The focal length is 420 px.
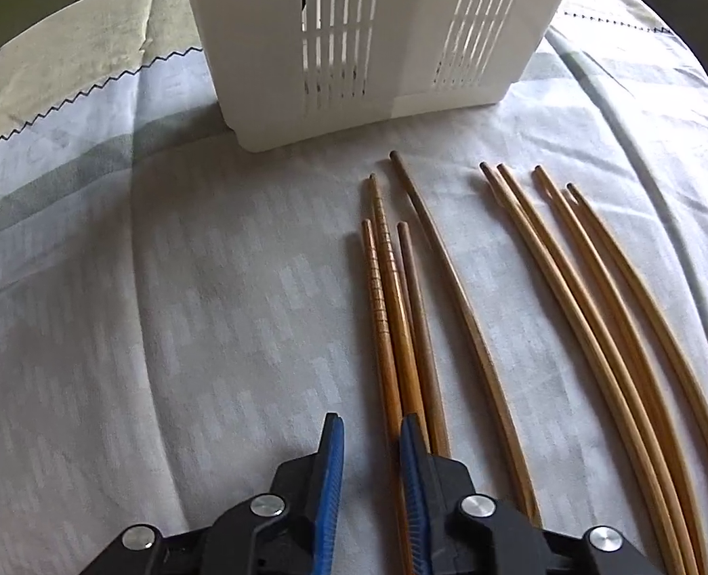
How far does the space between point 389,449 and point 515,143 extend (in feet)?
0.47

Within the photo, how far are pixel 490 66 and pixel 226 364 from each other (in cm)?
15.7

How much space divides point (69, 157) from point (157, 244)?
0.08 m

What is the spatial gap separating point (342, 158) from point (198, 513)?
0.14m

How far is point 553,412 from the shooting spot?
0.441ft

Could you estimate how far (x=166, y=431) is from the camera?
0.13 metres

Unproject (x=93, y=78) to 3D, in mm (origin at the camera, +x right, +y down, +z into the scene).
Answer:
(-150, -124, 184)

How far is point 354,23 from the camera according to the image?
11.5cm

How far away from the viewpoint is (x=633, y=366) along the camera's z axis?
14.2 cm

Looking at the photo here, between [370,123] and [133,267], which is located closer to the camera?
[133,267]

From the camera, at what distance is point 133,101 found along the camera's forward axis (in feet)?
0.58

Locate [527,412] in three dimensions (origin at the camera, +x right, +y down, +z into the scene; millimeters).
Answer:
(62, 44, 134)

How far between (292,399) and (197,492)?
46 mm

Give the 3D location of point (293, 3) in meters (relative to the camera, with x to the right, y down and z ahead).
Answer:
(-0.018, -0.084, 0.101)

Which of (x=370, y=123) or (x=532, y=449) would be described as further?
(x=370, y=123)

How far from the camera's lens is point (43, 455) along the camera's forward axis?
11.8 centimetres

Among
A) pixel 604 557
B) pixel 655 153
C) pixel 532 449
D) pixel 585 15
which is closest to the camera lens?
pixel 604 557

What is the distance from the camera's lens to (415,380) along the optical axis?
5.29 inches

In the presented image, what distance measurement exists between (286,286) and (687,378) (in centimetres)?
17.5

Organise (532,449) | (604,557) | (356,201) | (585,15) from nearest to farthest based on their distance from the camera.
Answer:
(604,557) < (532,449) < (356,201) < (585,15)

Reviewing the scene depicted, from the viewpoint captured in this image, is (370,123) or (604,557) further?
(370,123)

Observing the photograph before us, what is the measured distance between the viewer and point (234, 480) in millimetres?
122

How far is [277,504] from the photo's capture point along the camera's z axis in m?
0.08
